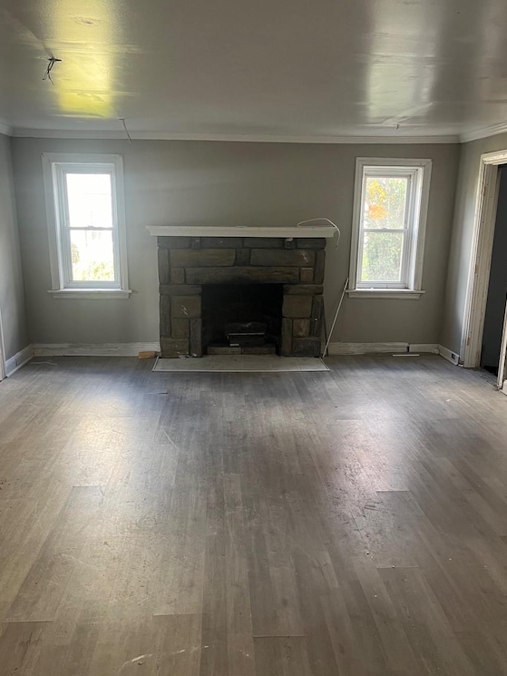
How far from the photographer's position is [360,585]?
240 centimetres

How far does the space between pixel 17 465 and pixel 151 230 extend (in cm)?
309

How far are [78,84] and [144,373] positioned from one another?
283cm

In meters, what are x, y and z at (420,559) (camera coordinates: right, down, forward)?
(0.80, 1.07, 2.60)

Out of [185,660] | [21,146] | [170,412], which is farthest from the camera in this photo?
[21,146]

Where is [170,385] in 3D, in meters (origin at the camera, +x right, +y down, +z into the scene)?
(-0.80, 0.46, 5.25)

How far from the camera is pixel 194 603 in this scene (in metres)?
2.26

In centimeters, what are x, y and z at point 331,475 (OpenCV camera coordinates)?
(50, 88, 344)

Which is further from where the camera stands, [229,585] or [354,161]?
[354,161]

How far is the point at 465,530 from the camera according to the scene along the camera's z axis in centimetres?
286

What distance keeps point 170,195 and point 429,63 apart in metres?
3.52

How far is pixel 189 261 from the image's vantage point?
5.95 metres

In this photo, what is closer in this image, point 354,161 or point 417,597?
point 417,597

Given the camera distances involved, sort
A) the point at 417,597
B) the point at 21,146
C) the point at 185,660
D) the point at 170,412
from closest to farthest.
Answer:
the point at 185,660 < the point at 417,597 < the point at 170,412 < the point at 21,146

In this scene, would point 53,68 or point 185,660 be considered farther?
point 53,68

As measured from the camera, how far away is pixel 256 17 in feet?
7.73

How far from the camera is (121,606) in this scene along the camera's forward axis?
2232mm

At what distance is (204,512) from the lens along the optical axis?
9.78 ft

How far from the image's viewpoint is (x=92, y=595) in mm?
2292

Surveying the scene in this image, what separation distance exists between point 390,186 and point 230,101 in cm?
280

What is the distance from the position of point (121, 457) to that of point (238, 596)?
1586 mm

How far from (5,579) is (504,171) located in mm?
5855

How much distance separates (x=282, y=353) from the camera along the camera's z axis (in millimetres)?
6264
